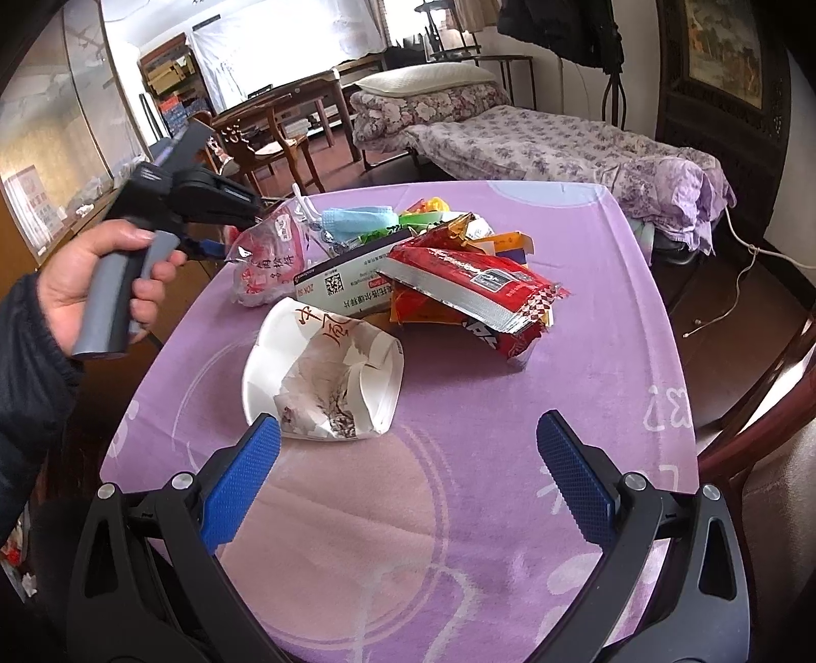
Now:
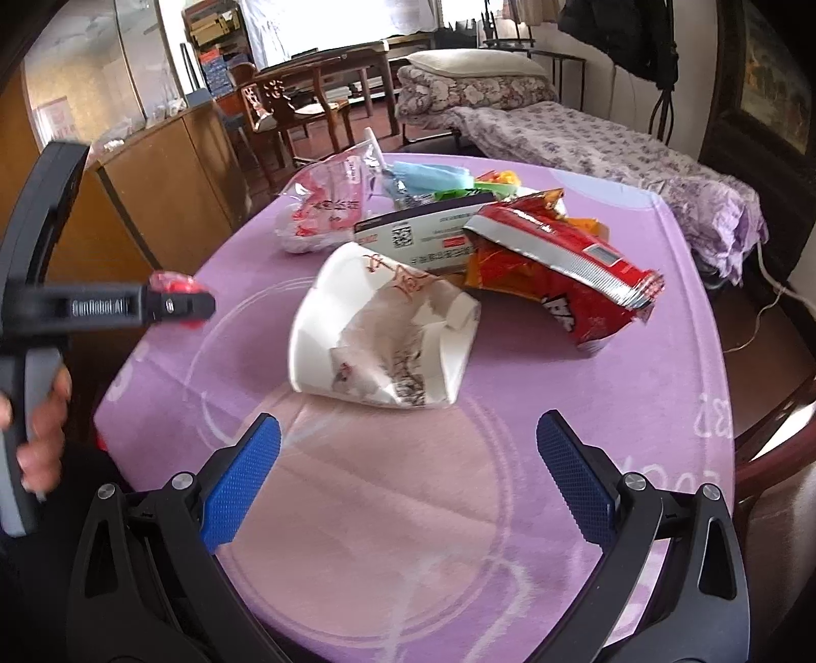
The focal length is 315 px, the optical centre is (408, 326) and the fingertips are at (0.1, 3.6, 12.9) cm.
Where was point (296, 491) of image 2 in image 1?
[267, 517]
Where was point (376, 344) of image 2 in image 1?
[313, 387]
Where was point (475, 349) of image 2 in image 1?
[406, 378]
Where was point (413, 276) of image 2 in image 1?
[338, 322]
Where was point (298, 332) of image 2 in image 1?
[247, 384]
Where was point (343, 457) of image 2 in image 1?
[303, 485]
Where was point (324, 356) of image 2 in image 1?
[270, 403]
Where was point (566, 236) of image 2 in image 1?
[464, 265]
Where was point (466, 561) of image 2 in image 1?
[413, 570]
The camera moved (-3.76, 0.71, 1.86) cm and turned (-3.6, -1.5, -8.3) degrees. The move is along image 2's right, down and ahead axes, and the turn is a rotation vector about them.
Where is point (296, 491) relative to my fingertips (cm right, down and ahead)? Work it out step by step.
In image 1: (267, 517)
Lens distortion: too large to triangulate
Depth by eye ≈ 14.0 cm
Right of the camera ≈ -5.9 cm
Down from the camera ≈ 8.6 cm
Offset = (right, down, depth) − fingertips = (-5.9, 8.6, 14.0) − (0.1, 3.6, 12.9) = (-6.0, 5.0, 1.1) cm
Would the fingertips close on that exact spot? no
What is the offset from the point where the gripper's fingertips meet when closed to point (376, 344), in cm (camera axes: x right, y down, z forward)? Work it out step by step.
In image 1: (313, 387)
Lens distortion: small
Without the rotation = (313, 387) rotated by (3.6, 1.5, 8.3) degrees = (316, 353)
Parallax in x = 316 − 376 = -60 px
Pixels from centre = 316 − 408 = -92 px
Depth = (focal length × move right − pixels from centre × move ahead) / parallax = (315 × (-3.76) − (-92) × 1.86) / (-60) = (-1184.4 − (-171.12)) / (-60) = -1013.28 / (-60) = 16.9 cm
Right of the camera = (x − centre x) × depth / focal length = (376 − 408) × 16.9 / 315 = -1.7 cm
Down from the camera = (y − centre y) × depth / focal length = (344 − 326) × 16.9 / 315 = 1.0 cm
Offset = (right, down, depth) − fingertips = (-1.7, 1.0, 16.9) − (0.1, 3.6, 12.9) = (-1.8, -2.6, 4.0) cm
Would the fingertips close on that exact spot? no
